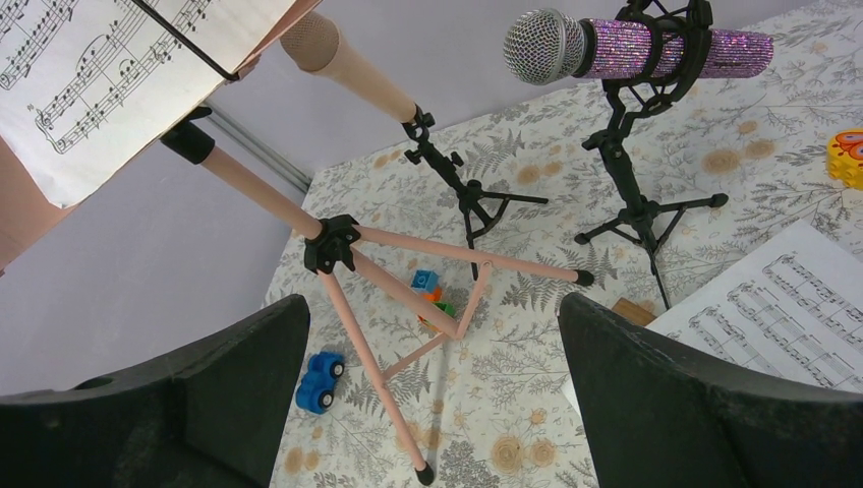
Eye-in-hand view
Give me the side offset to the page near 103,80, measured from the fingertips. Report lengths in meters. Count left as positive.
+0.168
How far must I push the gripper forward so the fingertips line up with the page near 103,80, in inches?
4.9
